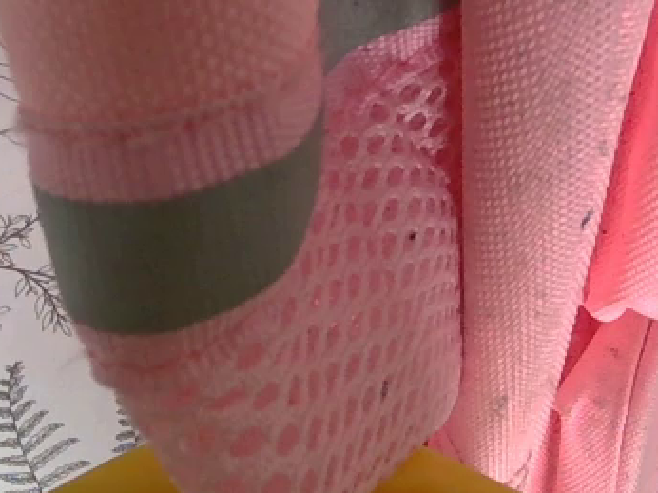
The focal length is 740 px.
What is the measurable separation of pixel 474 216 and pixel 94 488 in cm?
4.9

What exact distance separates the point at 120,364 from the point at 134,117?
0.063ft

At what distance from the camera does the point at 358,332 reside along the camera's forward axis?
0.227 feet

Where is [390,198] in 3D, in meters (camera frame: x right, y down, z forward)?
(0.006, -0.005, 0.073)

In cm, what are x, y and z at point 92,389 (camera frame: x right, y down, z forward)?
(-6.5, 3.9, 20.2)

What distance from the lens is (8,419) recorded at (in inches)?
7.40

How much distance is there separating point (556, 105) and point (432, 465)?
39 millimetres

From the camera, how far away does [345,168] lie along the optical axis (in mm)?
69

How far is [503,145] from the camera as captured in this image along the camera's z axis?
8.0cm

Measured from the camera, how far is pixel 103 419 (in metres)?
0.209

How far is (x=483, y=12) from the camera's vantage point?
0.243 feet

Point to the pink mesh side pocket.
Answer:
(299, 358)

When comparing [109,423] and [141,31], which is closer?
[141,31]

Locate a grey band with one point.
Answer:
[175, 254]

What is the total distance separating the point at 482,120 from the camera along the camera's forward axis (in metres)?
0.080

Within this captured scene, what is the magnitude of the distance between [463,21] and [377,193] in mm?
21

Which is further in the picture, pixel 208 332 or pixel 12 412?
pixel 12 412

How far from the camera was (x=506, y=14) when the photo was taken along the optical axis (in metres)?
0.074

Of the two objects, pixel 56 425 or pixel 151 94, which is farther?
pixel 56 425
